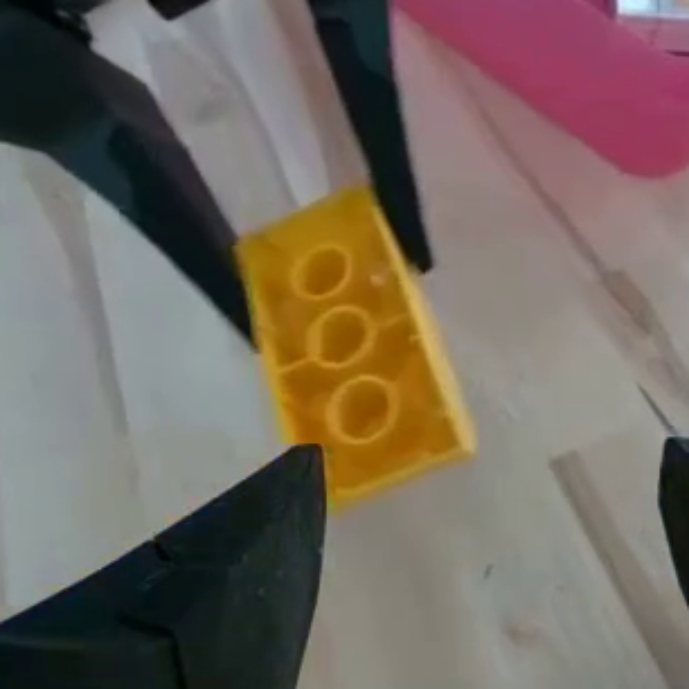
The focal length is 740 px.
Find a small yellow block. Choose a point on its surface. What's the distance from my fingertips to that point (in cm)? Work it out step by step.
Where the fingertips would meet: at (510, 486), depth ≈ 10.9 cm
Small yellow block: at (345, 332), depth ≈ 14.3 cm
Ahead = object depth − fingertip depth = 14.3 − 10.9 = 3.4 cm
Right of the fingertips ≈ -2.9 cm
Down from the fingertips ≈ -2.4 cm
Total distance = √(ahead² + right² + down²) = √(3.4² + (-2.9)² + (-2.4)²) = 5.1 cm
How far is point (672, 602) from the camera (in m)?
0.225
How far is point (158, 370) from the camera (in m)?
0.274
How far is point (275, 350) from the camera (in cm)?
14.4
